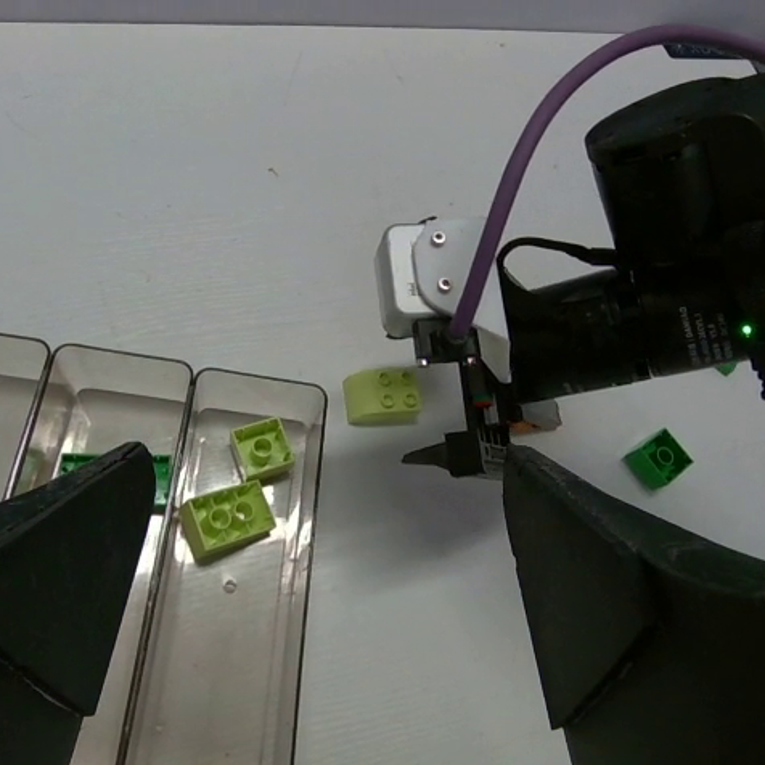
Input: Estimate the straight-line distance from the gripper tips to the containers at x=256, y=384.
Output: about 23.7 centimeters
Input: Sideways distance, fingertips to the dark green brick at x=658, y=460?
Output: 22.7 centimeters to the right
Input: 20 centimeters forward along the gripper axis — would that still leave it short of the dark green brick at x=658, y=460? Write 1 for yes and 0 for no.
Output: 0
